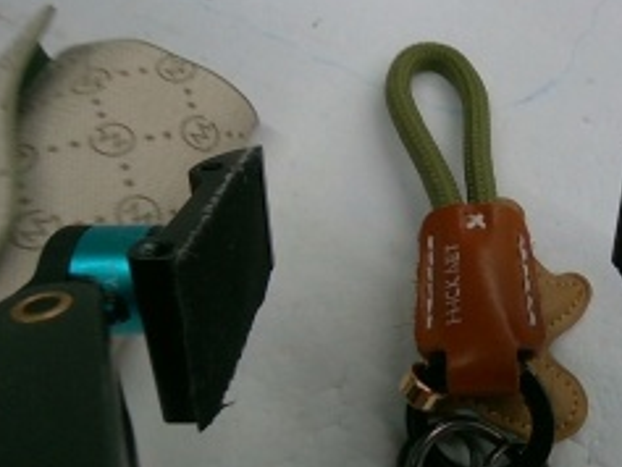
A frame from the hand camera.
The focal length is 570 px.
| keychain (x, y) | (471, 297) |
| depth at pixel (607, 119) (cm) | 15 |
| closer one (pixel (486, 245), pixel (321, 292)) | pixel (486, 245) |
